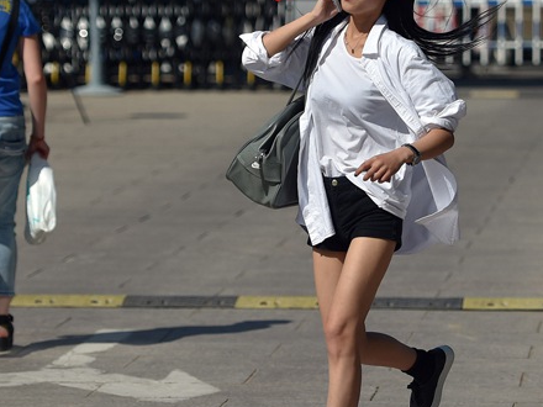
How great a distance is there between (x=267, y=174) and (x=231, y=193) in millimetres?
8719

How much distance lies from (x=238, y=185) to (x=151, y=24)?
19953 mm

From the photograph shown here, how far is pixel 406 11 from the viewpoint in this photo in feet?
20.5

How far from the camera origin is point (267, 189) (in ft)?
20.7

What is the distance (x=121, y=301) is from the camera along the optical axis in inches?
399

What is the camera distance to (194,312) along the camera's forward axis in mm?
9874

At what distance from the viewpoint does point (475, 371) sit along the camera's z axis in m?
8.31

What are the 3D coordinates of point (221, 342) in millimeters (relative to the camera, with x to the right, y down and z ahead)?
(-216, 599, 9017)

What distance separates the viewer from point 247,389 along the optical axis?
7930 mm

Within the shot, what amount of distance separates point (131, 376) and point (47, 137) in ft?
36.4

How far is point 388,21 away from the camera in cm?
624

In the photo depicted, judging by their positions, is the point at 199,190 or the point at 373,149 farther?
the point at 199,190

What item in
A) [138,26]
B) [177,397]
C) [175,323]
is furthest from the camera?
[138,26]

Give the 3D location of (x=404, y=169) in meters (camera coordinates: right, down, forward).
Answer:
(0.39, -0.10, 6.16)

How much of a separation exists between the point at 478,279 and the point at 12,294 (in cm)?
289

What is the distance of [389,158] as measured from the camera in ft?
19.4

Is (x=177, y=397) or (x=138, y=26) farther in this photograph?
(x=138, y=26)

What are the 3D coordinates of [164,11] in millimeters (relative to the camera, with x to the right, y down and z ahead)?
(-1326, -2384, 25975)

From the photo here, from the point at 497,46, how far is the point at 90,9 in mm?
7418

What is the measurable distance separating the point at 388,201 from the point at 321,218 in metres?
0.21

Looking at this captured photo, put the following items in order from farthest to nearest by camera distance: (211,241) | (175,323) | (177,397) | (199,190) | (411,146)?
(199,190)
(211,241)
(175,323)
(177,397)
(411,146)

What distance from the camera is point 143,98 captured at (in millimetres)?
24697

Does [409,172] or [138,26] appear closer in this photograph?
[409,172]
